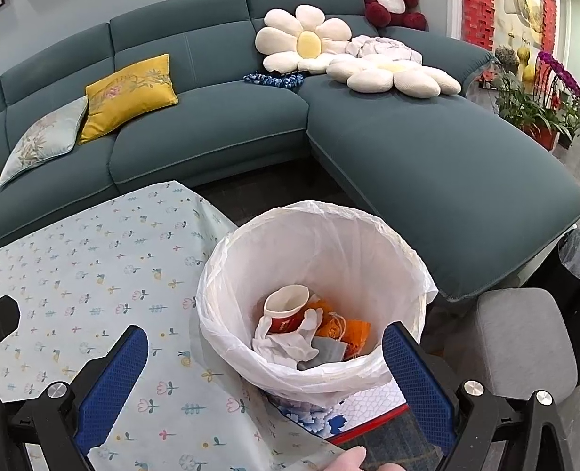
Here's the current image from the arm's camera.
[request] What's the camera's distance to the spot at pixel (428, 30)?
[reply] Around 1.294 m
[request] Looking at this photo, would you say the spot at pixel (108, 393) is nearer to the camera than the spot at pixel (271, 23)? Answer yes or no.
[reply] Yes
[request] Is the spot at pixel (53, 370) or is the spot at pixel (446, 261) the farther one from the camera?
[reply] The spot at pixel (446, 261)
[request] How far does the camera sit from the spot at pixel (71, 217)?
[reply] Around 0.486 m
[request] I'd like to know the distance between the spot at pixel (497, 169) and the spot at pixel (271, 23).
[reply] Around 1.206 m
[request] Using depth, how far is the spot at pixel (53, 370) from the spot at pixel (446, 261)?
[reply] Around 0.639 m
